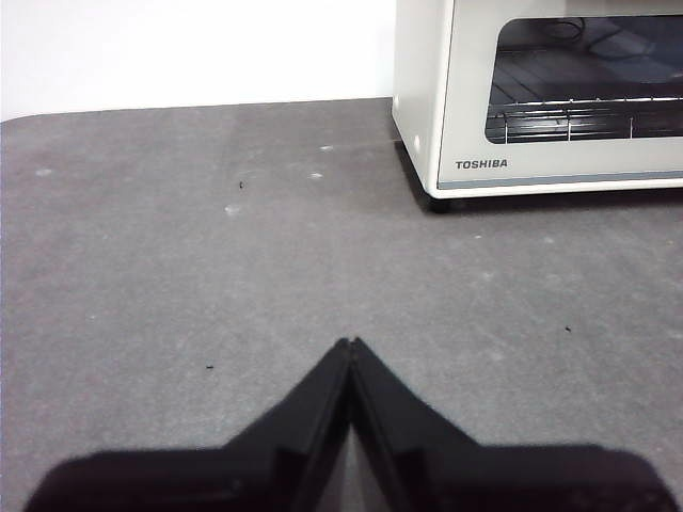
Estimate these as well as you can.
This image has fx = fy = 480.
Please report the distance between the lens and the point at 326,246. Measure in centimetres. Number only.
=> 38.5
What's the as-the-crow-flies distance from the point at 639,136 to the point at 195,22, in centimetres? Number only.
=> 54.4
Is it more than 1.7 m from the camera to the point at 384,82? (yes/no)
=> no
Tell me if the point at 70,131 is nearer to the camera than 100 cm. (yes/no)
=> yes
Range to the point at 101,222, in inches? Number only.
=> 16.6
